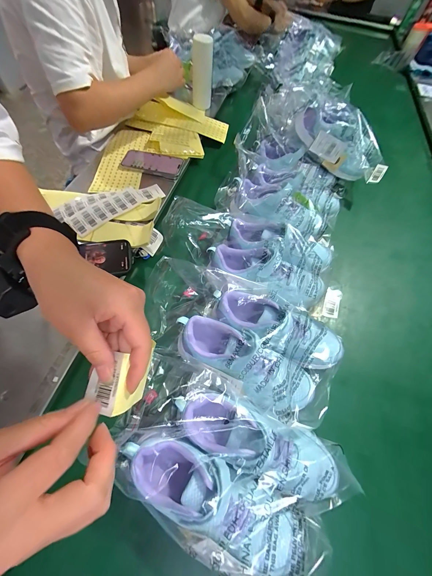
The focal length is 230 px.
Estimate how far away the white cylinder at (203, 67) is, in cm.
78.3
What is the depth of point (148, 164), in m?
0.635
